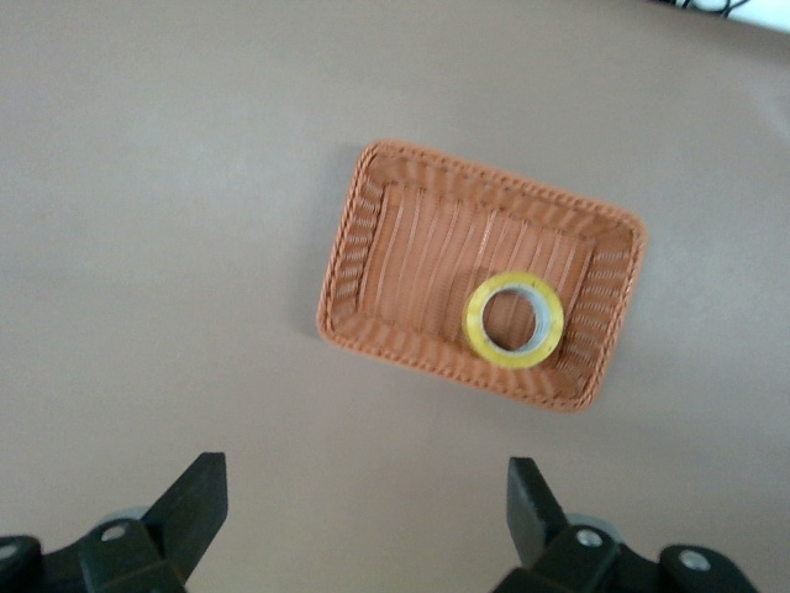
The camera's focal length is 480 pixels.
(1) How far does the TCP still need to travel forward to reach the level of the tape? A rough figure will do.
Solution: Roughly 399 mm
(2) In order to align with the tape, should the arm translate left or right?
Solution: Right
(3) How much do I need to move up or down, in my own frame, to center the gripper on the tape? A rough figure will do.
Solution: Up: 44 mm
